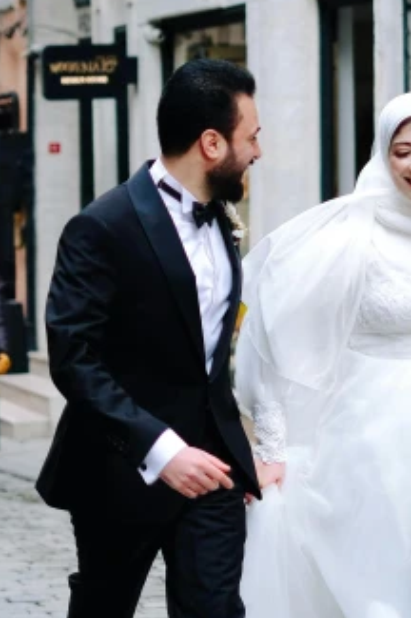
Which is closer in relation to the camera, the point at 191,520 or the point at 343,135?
the point at 191,520

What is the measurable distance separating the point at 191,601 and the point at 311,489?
713mm

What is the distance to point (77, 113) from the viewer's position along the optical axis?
22151 mm

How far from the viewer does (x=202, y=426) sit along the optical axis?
5.55m

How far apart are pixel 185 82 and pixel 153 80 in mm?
13820

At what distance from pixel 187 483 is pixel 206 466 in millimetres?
65

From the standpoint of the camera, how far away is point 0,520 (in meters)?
13.5

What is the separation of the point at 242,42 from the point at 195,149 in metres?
12.3

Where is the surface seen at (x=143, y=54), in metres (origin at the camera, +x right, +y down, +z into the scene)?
(-0.55, -2.27, 19.51)

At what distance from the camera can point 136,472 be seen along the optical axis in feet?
17.9

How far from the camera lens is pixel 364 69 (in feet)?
53.0

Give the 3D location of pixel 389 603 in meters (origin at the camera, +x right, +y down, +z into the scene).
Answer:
(0.48, 0.77, 5.77)

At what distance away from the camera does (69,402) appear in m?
5.57

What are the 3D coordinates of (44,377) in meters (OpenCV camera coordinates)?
(-1.50, 0.64, 20.56)

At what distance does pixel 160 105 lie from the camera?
18.8ft

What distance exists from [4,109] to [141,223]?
1746cm

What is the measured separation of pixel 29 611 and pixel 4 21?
44.9 feet

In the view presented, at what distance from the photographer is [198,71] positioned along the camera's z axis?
18.4 ft

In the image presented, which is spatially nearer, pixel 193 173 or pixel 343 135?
pixel 193 173

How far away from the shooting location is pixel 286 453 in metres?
6.07
